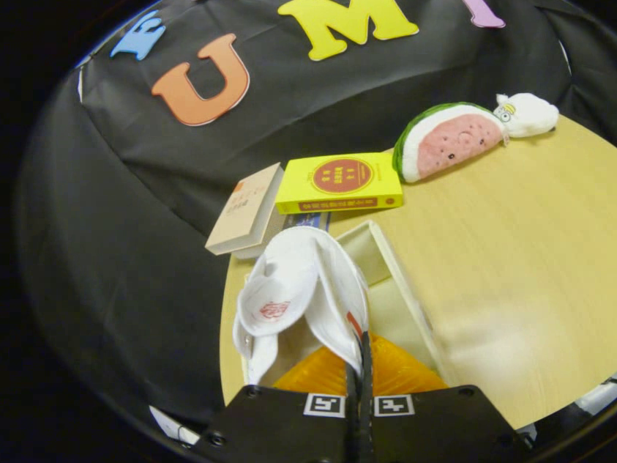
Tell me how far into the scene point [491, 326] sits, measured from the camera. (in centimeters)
21.3 centimeters

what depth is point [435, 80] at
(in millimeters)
499 millimeters

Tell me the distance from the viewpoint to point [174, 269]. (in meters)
0.727 meters

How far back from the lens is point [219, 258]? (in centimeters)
91.2 centimeters

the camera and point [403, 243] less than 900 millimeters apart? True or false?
True

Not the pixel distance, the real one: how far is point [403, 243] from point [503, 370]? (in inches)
11.6 inches

